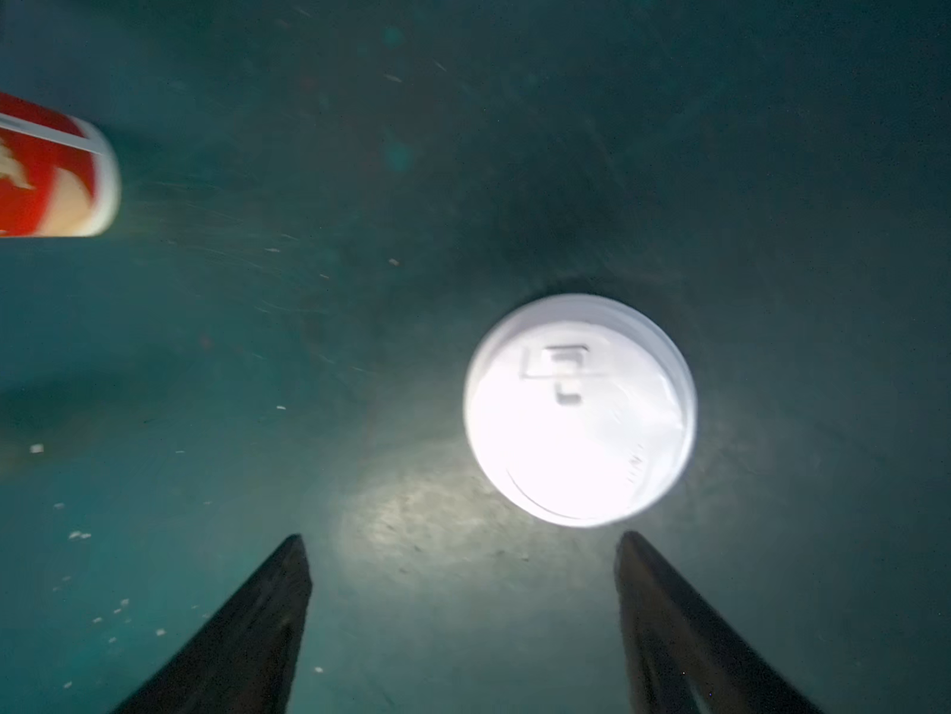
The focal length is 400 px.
Question: What left-right shift would put the TCP in line with the white plastic lid located at (581, 400) in centimetres? Answer in JSON. Positive means right.
Answer: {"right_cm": 5.0}

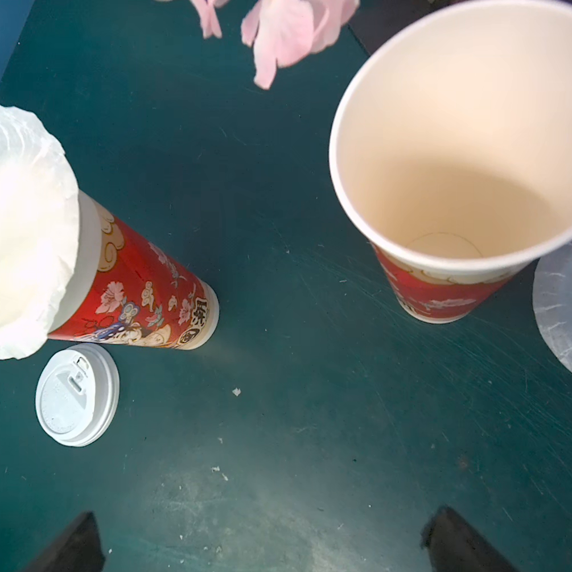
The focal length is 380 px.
Question: What left-right shift would put the TCP in line with the cup located at (492, 124) in centimetres? Answer in JSON. Positive means right.
Answer: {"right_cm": 9.3}

